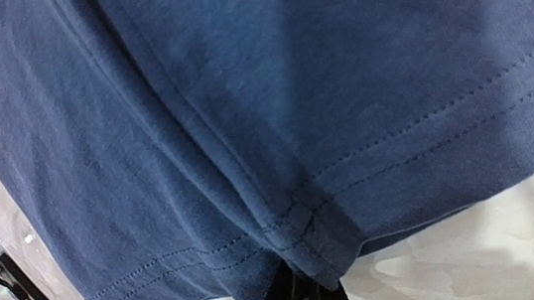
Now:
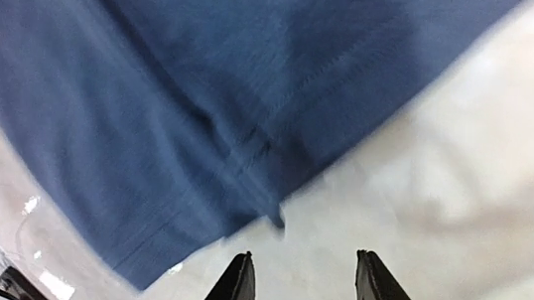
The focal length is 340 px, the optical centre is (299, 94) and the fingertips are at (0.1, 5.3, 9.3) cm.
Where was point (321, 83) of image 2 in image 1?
[395, 148]
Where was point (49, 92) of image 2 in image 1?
[25, 102]
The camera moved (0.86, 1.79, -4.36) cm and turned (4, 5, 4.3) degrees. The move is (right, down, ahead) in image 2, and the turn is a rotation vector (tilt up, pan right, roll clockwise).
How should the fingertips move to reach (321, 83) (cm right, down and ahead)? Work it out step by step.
Match in image 1: (395, 148)
Lens distortion: small
Corrected for the turn = (395, 148) rotated by (-4, -5, -4.3) degrees = (369, 165)
Parallax in y = 165 - 83 = 82 px
Pixels from centre = 165 - 94 = 71 px
Depth = (focal length * move down - pixels from centre * move ahead) / parallax = (340 * 1.79 - 71 * (-4.36)) / 82 = (608.6 - (-309.56)) / 82 = 918.16 / 82 = 11.2 cm
Right of the camera = (x - centre x) * depth / focal length = (321 - 299) * 11.2 / 340 = 0.7 cm
Down from the camera = (y - centre y) * depth / focal length = (83 - 94) * 11.2 / 340 = -0.4 cm
Offset = (right, down, depth) - fingertips = (0.7, -0.4, 11.2) - (0.1, 5.3, 9.3) = (0.6, -5.7, 1.9) cm
Between the fingers? no
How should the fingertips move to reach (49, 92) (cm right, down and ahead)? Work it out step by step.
Match in image 1: (25, 102)
Lens distortion: too large to triangulate
Estimated depth ≈ 13.0 cm
Right of the camera ≈ -11.8 cm
Down from the camera ≈ -0.1 cm
Offset = (right, down, depth) - fingertips = (-11.8, -0.1, 13.0) - (0.1, 5.3, 9.3) = (-11.9, -5.4, 3.7) cm
Between the fingers? no
